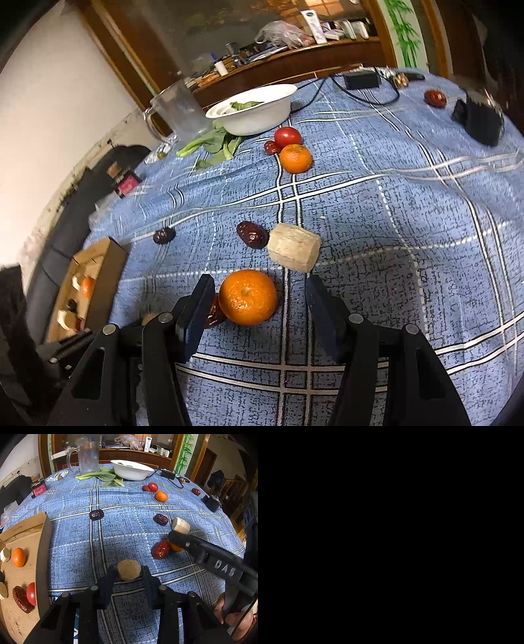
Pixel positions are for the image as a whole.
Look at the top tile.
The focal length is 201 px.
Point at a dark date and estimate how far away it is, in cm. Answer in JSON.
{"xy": [251, 233], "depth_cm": 15.4}
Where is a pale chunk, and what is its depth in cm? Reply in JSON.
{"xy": [294, 247], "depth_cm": 12.2}
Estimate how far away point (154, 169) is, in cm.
43.3
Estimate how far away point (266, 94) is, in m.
0.305
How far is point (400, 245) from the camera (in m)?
0.107
